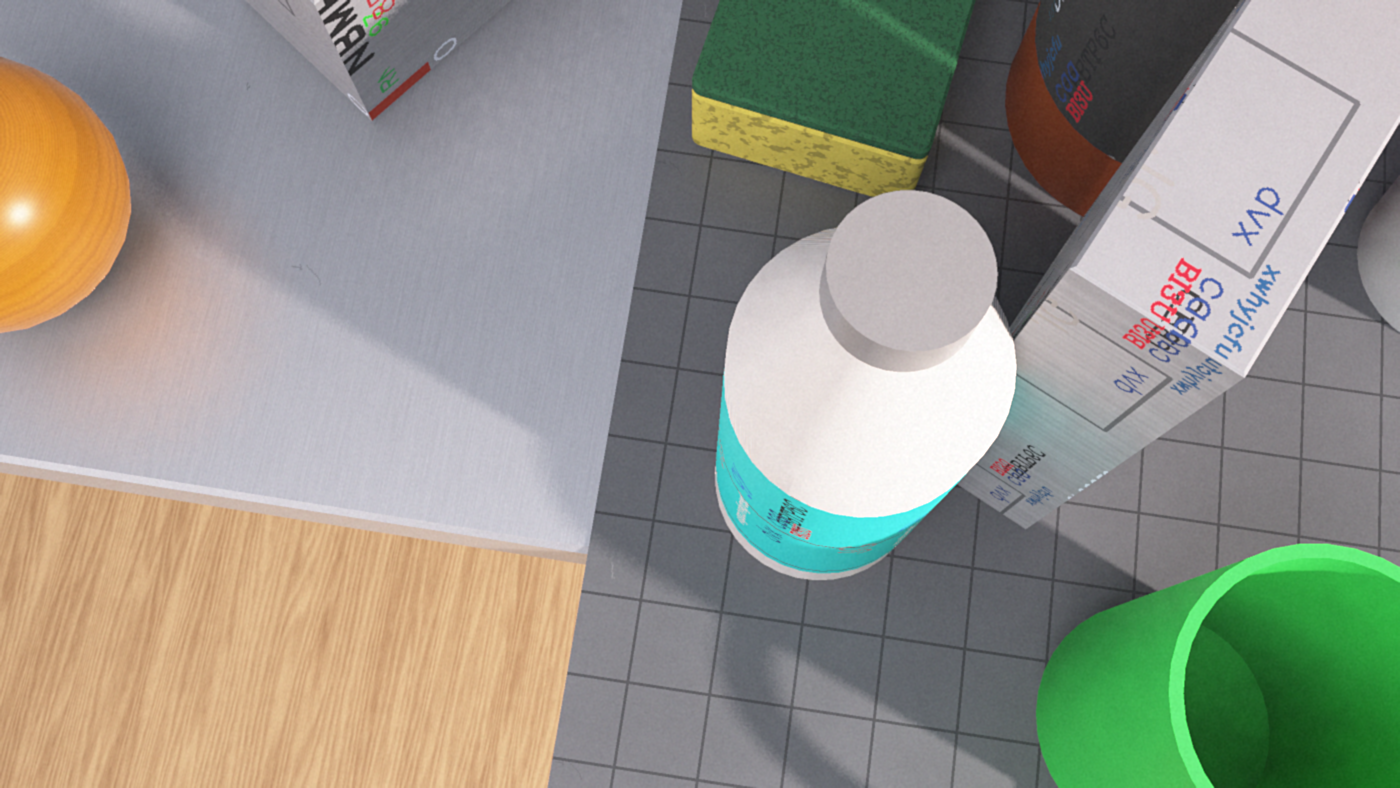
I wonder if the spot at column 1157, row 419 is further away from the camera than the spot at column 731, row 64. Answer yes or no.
No
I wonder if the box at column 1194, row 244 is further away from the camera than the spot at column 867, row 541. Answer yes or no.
No
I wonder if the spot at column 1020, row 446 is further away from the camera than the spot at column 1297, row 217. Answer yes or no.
Yes
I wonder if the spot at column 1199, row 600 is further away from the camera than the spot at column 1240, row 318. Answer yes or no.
Yes
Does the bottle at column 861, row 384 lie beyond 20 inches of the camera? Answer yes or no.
No
